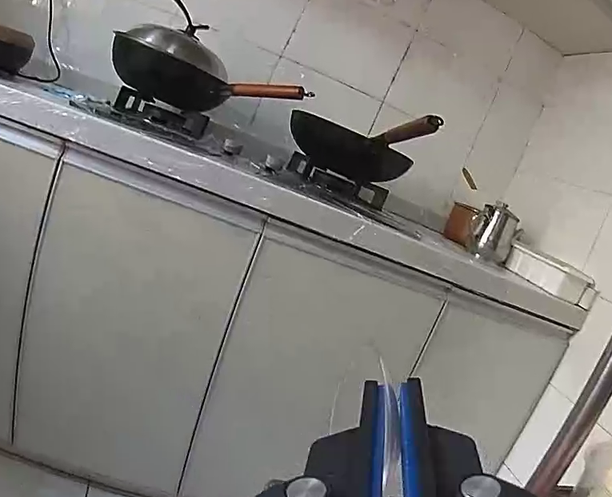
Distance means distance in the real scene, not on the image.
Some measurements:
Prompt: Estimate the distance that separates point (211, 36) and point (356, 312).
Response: 87 cm

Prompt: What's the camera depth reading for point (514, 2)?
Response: 125 cm

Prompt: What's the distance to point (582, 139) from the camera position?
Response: 123 cm

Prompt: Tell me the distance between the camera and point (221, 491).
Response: 101 cm

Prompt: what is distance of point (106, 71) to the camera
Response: 124 cm

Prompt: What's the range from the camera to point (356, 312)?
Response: 94 cm

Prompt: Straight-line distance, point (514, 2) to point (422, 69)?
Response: 36 cm

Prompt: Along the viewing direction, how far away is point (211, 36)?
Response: 127 cm

